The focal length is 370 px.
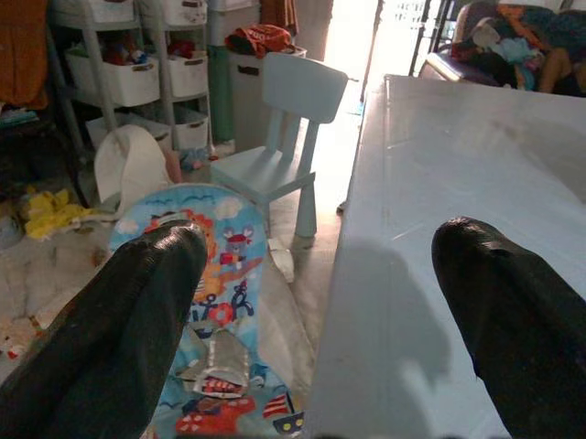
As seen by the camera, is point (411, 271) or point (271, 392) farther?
point (271, 392)

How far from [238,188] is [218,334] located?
0.480m

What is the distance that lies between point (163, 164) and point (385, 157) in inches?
41.06

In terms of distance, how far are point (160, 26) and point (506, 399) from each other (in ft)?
5.215

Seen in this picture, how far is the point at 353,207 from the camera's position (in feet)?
0.920

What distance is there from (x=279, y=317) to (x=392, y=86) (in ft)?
1.610

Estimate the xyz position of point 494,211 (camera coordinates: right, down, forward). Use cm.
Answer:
(15.7, -0.6, 29.6)

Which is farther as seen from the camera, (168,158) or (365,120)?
(168,158)

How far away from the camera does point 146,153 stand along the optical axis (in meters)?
1.226

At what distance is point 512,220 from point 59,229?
4.418 ft

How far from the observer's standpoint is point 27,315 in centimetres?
95.7

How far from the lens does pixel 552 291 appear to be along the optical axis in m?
0.066

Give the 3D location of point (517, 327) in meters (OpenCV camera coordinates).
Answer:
(0.041, 0.020, 0.068)

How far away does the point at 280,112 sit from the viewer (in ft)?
4.140

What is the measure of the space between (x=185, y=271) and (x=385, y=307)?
13.5cm

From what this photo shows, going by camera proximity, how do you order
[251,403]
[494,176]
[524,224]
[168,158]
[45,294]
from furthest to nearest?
[168,158]
[45,294]
[251,403]
[494,176]
[524,224]

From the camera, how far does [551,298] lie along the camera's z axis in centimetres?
6.5

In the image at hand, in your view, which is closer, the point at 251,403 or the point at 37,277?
the point at 251,403

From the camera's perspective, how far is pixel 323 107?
3.747 feet

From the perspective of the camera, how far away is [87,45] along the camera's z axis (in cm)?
127.5

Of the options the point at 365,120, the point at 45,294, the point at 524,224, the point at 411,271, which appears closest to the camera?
the point at 411,271

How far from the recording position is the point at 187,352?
2.392 feet

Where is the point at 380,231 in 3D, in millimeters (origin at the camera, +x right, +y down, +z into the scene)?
(57, 9, 256)
